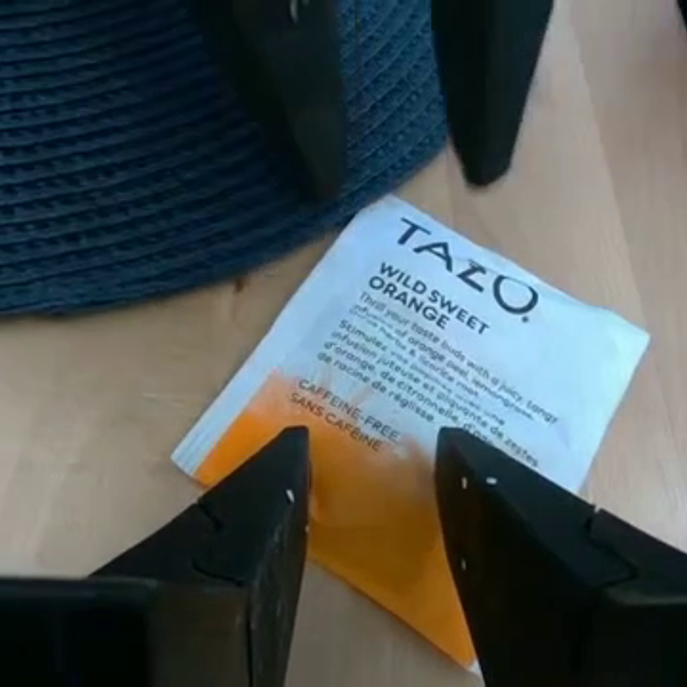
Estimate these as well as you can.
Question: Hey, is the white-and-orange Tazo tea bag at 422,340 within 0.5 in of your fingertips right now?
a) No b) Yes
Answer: a

